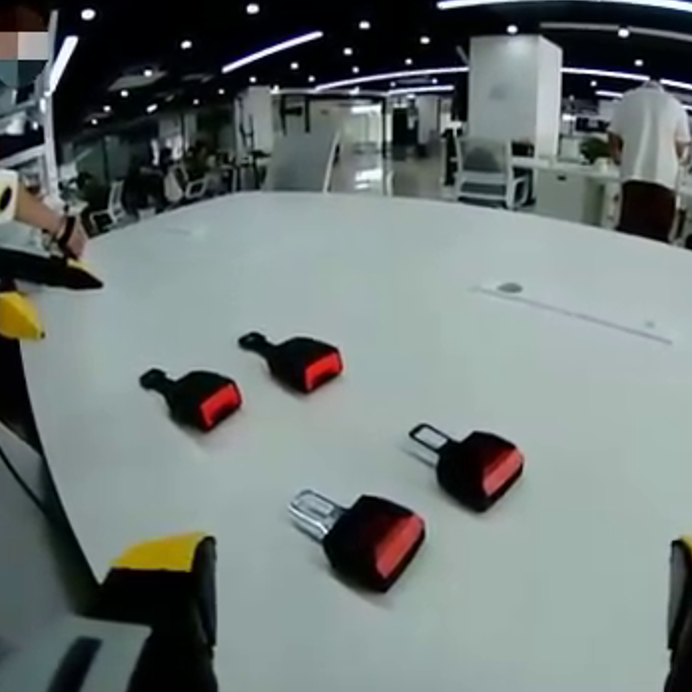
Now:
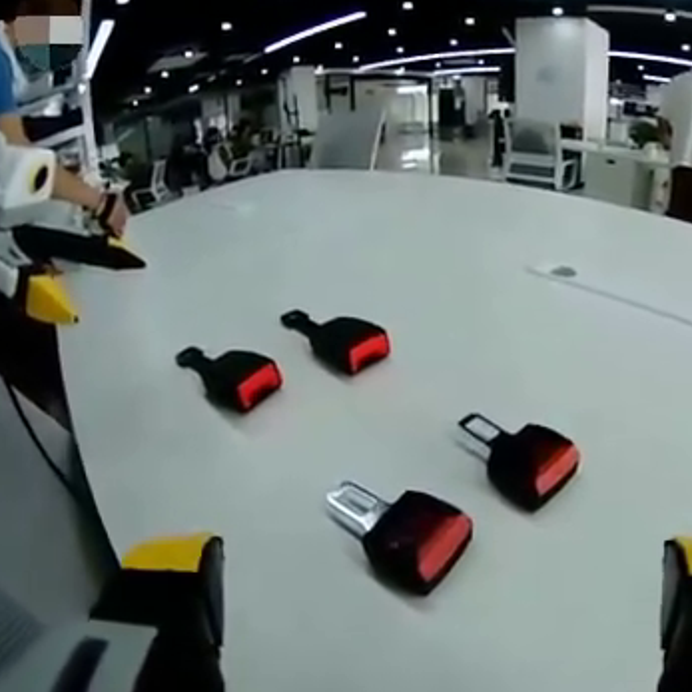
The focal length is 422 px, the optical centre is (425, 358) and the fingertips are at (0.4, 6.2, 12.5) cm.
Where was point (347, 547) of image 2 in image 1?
[309, 550]
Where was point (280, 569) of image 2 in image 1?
[247, 573]
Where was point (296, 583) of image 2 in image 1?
[262, 585]
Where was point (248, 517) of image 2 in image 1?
[218, 525]
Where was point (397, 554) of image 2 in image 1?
[355, 556]
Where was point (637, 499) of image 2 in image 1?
[586, 499]
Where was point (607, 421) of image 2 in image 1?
[553, 424]
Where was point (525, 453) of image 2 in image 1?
[472, 458]
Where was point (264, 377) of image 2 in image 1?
[225, 397]
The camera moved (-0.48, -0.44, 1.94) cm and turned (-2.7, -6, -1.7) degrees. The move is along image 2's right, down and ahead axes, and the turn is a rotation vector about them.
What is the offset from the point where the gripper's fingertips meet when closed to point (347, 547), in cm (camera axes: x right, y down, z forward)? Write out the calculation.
Match in image 1: (309, 550)
Lens distortion: too large to triangulate
Depth by eye: about 23.4 cm
Right of the camera: about -4.7 cm
Down from the camera: about 11.4 cm
Offset = (right, down, depth) - fingertips = (-4.7, 11.4, 23.4) - (0.4, 6.2, 12.5) = (-5.1, 5.2, 10.9) cm
Would the fingertips close on that exact spot? no
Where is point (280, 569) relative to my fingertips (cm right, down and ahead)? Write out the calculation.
Match in image 1: (247, 573)
Lens distortion: too large to triangulate
Depth by eye: about 21.8 cm
Right of the camera: about -8.6 cm
Down from the camera: about 12.6 cm
Offset = (right, down, depth) - fingertips = (-8.6, 12.6, 21.8) - (0.4, 6.2, 12.5) = (-9.0, 6.4, 9.3) cm
Would the fingertips close on that exact spot? no
